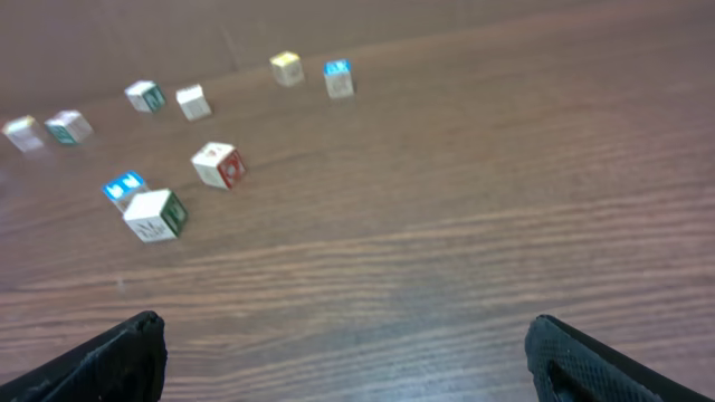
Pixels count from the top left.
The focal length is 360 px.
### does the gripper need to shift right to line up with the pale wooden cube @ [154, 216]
nope

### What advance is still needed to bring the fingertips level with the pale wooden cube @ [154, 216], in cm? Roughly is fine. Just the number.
18

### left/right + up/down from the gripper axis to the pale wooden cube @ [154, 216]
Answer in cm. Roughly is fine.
left by 16, down by 6

